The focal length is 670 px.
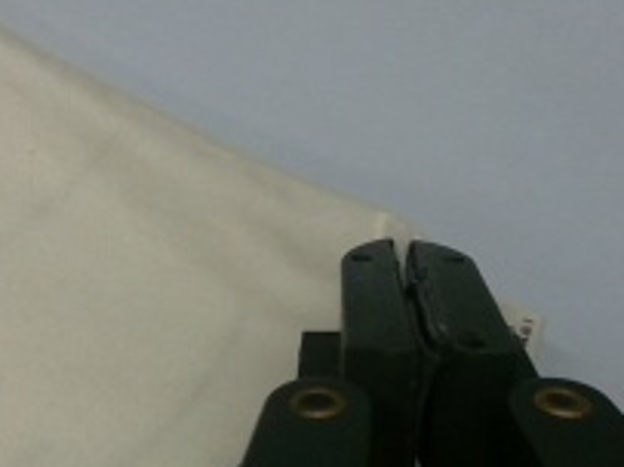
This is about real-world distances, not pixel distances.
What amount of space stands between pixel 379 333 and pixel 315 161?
0.08 metres

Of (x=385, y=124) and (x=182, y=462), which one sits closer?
(x=182, y=462)

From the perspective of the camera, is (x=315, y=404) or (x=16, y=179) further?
(x=16, y=179)

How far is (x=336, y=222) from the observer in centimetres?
13.3

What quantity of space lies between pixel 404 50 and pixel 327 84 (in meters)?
0.02

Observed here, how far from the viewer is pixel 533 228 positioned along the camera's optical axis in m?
0.15

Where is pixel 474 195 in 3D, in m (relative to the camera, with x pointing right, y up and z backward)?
(0.037, 0.009, -0.151)

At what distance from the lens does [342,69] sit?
6.57 inches

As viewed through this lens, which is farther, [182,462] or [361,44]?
[361,44]

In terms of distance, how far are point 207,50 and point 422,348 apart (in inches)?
4.25

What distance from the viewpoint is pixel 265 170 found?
0.487ft

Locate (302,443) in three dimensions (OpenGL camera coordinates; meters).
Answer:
(-0.001, -0.021, -0.065)

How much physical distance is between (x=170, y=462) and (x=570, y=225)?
10.1cm

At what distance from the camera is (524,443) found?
67mm

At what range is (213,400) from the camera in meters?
0.11

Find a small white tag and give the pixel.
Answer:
(527,324)

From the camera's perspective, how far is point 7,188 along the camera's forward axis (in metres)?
0.14

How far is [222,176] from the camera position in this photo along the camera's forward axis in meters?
0.14
